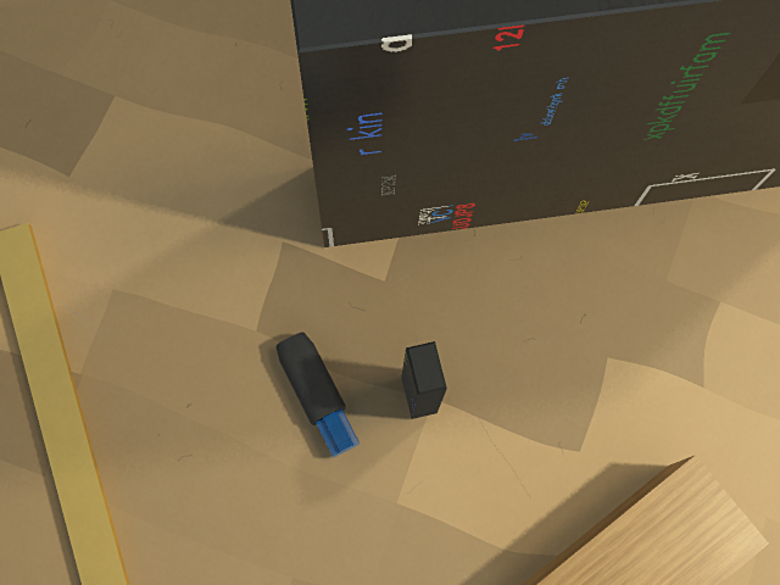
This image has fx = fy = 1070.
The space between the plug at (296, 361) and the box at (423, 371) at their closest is 23 millimetres.
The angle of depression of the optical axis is 75°.
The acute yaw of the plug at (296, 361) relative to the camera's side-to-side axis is 62°.
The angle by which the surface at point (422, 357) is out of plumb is 90°.
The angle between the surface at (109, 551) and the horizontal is 1°.
